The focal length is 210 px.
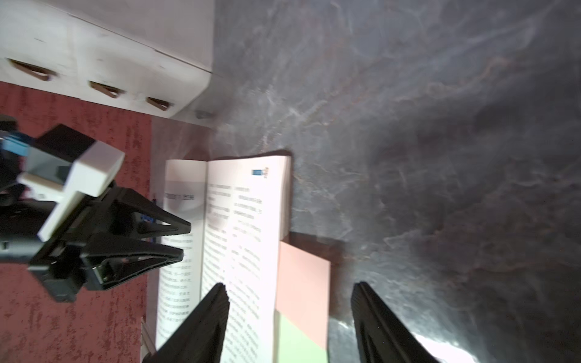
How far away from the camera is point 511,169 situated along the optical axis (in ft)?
0.286

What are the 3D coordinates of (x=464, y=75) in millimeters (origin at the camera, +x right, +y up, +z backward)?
(83, 47, -99)

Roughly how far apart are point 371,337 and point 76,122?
85.7 centimetres

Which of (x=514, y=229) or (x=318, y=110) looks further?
(x=318, y=110)

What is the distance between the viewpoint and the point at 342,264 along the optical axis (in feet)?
0.465

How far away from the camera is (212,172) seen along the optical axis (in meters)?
0.294

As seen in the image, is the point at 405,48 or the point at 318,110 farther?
the point at 318,110

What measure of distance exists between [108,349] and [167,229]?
2.022 ft

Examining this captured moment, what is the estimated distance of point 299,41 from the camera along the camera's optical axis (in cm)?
18.0

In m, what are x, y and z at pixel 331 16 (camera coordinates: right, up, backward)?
(0.032, 0.118, -0.156)

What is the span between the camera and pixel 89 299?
1.830 ft

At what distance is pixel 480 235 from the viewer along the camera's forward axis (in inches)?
3.66

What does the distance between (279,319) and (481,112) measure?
19.3 centimetres

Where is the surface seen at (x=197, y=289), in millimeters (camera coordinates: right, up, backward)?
(-135, -146, -298)

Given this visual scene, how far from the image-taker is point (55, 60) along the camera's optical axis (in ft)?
0.862

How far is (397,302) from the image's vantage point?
0.381 feet

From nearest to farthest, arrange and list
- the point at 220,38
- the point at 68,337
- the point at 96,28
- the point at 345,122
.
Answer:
the point at 345,122
the point at 96,28
the point at 220,38
the point at 68,337

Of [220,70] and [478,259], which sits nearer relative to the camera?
[478,259]

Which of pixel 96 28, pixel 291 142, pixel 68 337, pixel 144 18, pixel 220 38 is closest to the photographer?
pixel 291 142

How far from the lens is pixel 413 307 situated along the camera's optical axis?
0.111m

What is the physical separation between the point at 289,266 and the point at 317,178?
0.236 feet

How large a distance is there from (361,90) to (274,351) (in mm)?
211
